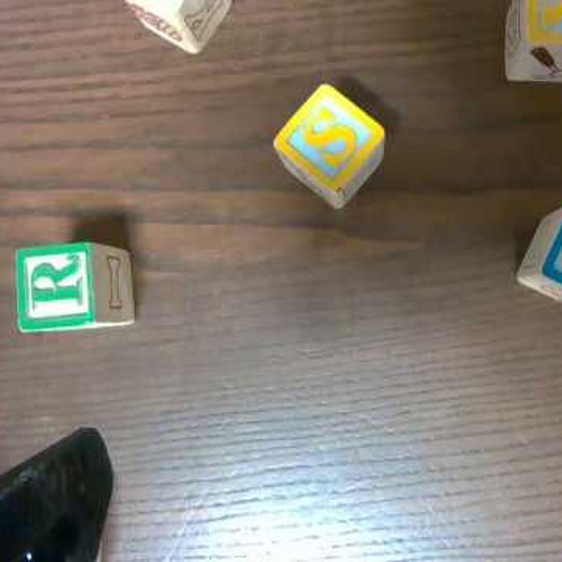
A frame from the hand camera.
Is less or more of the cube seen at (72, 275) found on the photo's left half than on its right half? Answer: More
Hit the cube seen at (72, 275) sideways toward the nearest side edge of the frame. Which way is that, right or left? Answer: Left
